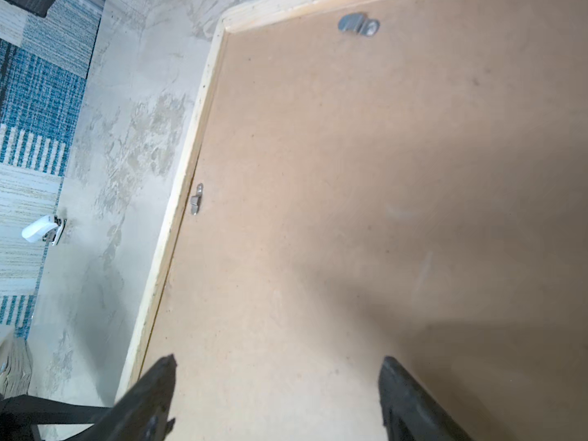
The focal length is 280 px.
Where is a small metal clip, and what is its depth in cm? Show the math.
Pixel: (197, 197)
Edges: (192, 214), (199, 184)
Apparent span = sqrt((199 - 192)^2 + (214 - 184)^2) = 31 px
Real span: about 2.3 cm
Distance = focal length * real span / apparent span = 280 * 2.3 / 31 = 20.8 cm
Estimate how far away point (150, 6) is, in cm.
37.1
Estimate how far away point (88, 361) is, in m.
0.329
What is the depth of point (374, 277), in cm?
11.9
